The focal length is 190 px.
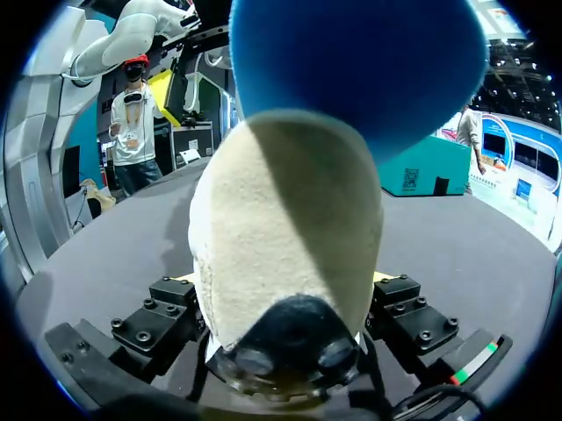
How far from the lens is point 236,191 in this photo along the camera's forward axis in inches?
2.22

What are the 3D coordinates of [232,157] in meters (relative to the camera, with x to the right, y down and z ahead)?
(-0.017, -0.014, 0.058)

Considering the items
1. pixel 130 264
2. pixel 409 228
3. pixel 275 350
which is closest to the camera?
pixel 275 350

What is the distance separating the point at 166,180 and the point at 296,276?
22.18 inches

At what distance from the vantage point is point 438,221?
0.751 ft

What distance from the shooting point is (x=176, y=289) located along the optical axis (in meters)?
0.066

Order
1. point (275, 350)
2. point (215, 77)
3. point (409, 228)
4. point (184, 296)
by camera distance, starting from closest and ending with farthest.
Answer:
point (275, 350) < point (184, 296) < point (409, 228) < point (215, 77)

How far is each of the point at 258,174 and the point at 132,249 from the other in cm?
22.6

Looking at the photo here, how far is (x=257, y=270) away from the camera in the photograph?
53 millimetres

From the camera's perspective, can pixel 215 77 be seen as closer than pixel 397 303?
No

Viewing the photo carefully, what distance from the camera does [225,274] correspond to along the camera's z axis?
2.09 inches

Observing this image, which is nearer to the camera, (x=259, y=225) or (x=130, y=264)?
(x=259, y=225)

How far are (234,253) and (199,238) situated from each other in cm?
1.4

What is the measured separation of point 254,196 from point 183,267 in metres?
0.152

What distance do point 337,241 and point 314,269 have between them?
0.011 meters

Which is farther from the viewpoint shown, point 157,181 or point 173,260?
point 157,181

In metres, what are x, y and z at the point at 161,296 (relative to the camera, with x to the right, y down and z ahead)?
(-0.056, 0.043, 0.062)

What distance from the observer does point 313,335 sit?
44 millimetres

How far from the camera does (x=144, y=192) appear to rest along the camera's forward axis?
37.6 centimetres

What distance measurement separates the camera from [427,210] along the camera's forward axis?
10.76 inches

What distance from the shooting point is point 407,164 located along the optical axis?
12.24 inches

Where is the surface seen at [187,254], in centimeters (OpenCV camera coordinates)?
(-10.5, 5.8, 17.6)

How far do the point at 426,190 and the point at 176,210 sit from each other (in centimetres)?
51.2
